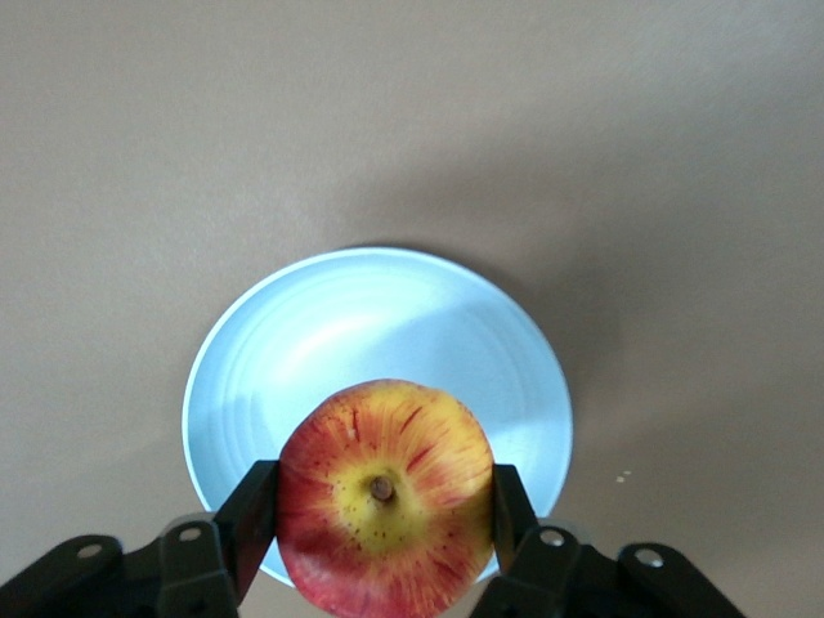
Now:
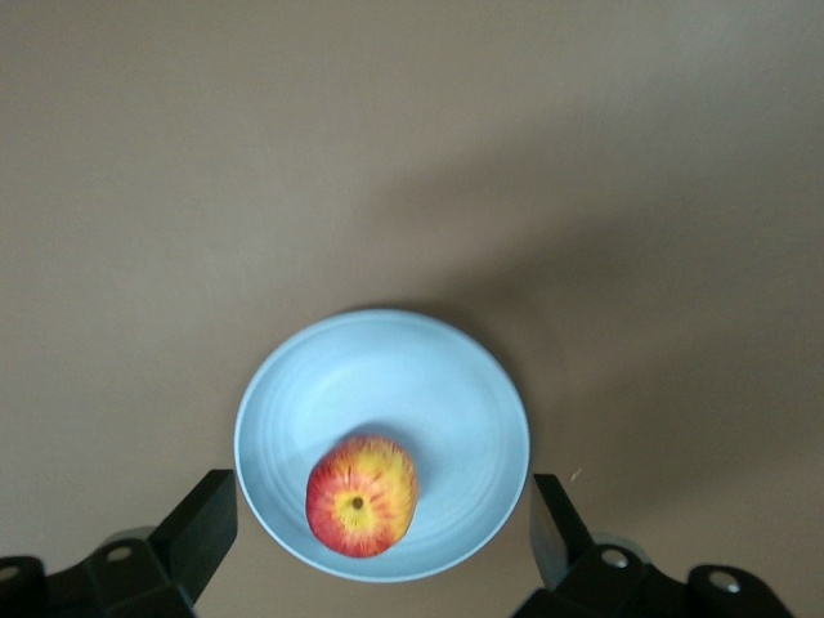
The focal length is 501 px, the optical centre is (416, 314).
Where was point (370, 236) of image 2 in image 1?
[367, 148]
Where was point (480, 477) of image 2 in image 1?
hidden
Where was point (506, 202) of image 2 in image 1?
[551, 105]
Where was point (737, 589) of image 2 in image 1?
on the gripper
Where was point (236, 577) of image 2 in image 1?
hidden
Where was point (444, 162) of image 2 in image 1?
[469, 48]
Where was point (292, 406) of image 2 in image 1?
[262, 376]
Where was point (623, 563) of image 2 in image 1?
on the gripper
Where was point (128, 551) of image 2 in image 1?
on the gripper
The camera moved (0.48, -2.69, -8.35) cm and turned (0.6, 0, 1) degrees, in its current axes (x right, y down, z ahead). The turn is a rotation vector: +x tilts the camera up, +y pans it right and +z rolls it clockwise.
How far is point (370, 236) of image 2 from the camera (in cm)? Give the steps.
In image 1: (367, 148)
Lens distortion: small
With the camera's turn undone = (367, 148) rotated by (-0.6, 0, -1) degrees = (364, 155)
Shift in y = 155 - 236 = -81 px
Pixels from centre = 155 - 314 = -159 px
Depth = (focal length * move down - pixels from centre * move ahead) / shift = (501 * (-2.69) - (-159) * (-8.35)) / (-81) = (-1347.69 - 1327.65) / (-81) = -2675.34 / (-81) = 33.0 cm
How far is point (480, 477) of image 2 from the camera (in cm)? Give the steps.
In image 1: hidden, so can't triangulate
Estimated depth ≈ 35.7 cm
